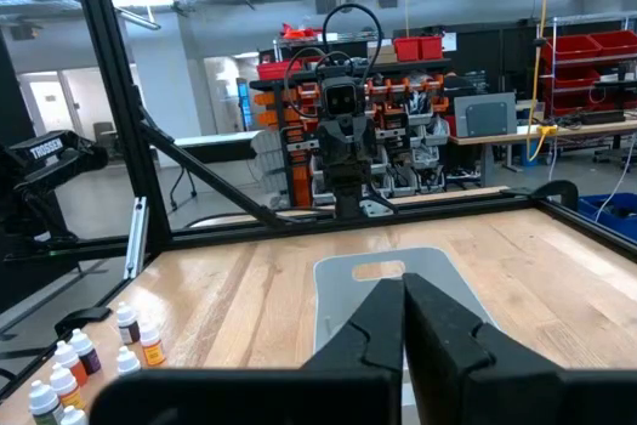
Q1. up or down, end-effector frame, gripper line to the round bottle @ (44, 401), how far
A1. down 19.6 cm

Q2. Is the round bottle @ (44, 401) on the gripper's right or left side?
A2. left

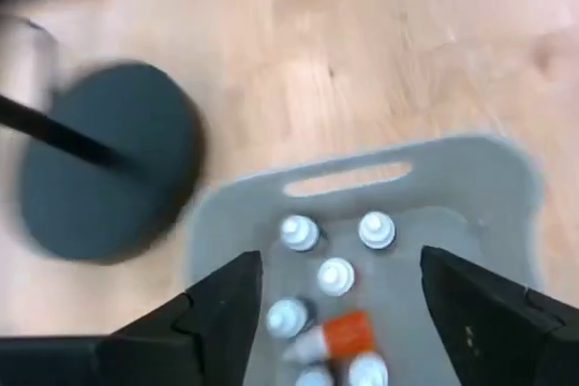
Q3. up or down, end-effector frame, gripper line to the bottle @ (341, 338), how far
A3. down 7.6 cm

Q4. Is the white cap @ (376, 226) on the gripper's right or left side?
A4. right

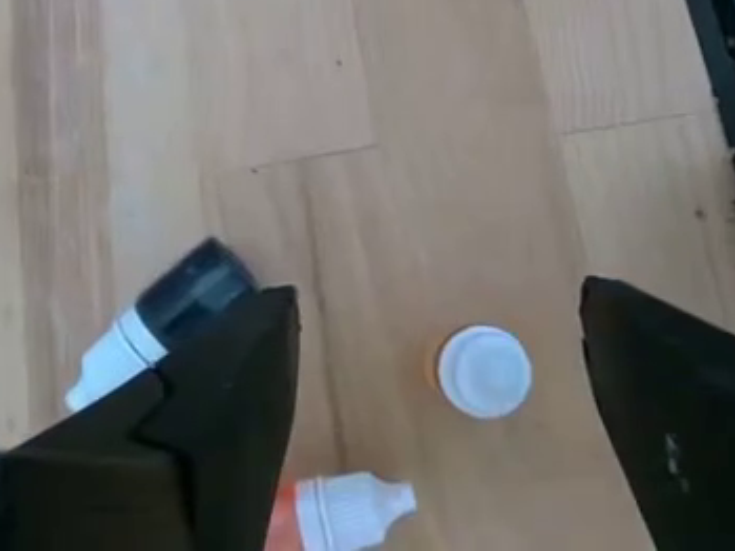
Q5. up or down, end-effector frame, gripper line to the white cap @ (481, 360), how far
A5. down 2.0 cm

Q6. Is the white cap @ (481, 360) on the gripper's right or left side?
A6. right

